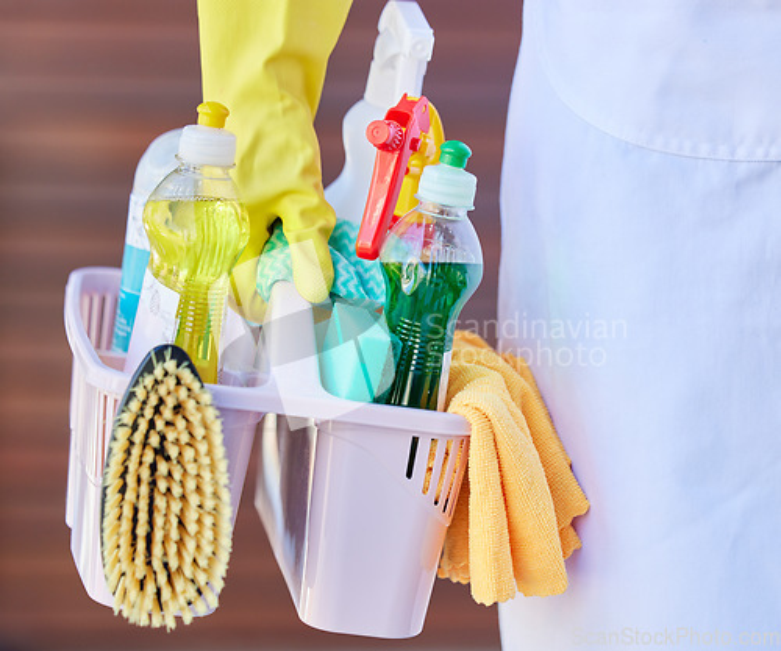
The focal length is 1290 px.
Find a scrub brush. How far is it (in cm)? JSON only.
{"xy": [164, 495], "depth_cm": 74.3}
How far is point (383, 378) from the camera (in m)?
0.82
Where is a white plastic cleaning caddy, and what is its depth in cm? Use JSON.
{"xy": [306, 476], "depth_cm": 84.8}
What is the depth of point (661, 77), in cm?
84.2
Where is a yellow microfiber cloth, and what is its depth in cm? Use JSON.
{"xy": [508, 481], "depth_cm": 80.2}
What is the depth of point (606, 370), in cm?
86.3
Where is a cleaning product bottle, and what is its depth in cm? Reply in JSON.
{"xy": [191, 245], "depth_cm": 81.7}
